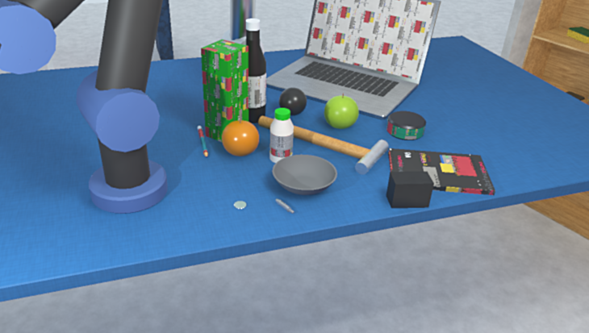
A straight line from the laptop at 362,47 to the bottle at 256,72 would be forty-four centimetres long.
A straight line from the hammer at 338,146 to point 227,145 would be twenty-three centimetres long.
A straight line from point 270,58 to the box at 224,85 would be fifty-four centimetres long.
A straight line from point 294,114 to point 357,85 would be twenty-five centimetres long.
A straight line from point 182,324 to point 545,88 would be one hundred thirty-four centimetres long.
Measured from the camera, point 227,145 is one hundred five centimetres away.
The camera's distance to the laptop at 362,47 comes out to one hundred forty-six centimetres.
